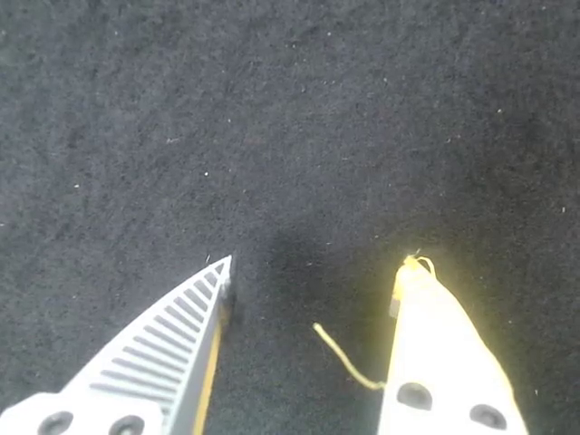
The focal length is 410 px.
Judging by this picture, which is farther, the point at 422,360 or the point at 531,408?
the point at 531,408

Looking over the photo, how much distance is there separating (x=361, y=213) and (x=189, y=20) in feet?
0.289

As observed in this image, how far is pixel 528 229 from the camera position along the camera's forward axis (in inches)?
5.87

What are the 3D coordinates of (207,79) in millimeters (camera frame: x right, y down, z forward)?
(-25, -45, 141)

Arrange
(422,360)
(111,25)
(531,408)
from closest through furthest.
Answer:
1. (422,360)
2. (111,25)
3. (531,408)

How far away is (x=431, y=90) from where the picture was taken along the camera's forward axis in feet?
0.465

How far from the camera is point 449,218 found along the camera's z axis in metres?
0.148

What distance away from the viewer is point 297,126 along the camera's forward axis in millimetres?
143

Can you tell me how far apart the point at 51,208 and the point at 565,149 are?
183 millimetres

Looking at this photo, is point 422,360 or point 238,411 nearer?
point 422,360

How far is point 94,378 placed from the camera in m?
0.082

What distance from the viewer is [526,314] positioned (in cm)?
15.4

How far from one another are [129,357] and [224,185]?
2.80 inches

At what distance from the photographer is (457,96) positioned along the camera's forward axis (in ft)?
0.467

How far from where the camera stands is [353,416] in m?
0.158

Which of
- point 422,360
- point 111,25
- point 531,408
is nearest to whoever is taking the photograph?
point 422,360

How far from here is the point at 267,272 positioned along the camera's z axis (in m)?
0.150

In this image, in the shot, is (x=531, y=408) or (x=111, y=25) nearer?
(x=111, y=25)

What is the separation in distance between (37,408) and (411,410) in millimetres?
66

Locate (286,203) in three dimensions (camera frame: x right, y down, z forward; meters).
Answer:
(0.002, -0.003, 0.146)

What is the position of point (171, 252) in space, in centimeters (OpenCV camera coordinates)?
(-3.9, 1.4, 14.8)

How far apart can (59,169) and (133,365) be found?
8.7 cm

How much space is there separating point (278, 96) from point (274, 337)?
0.288ft
